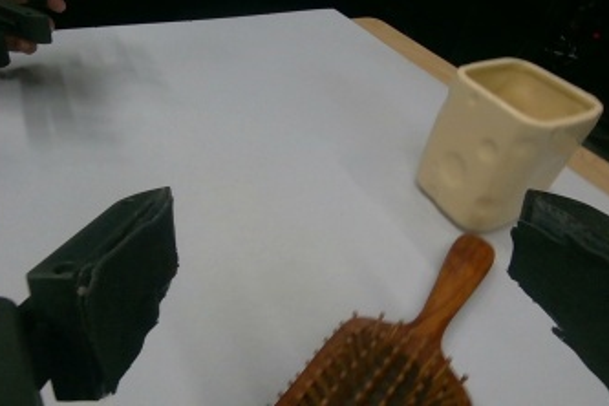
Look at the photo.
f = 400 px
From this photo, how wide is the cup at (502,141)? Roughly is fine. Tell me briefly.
Around 4 in, I'd say.
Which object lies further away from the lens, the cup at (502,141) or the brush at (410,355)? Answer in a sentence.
The cup, it's more distant.
